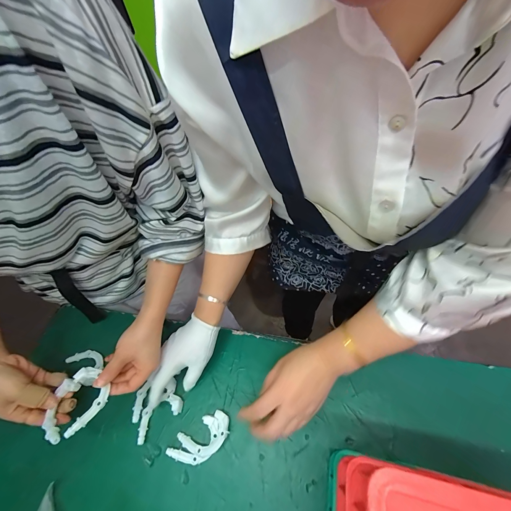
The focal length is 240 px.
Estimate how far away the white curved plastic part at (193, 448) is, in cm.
38.4
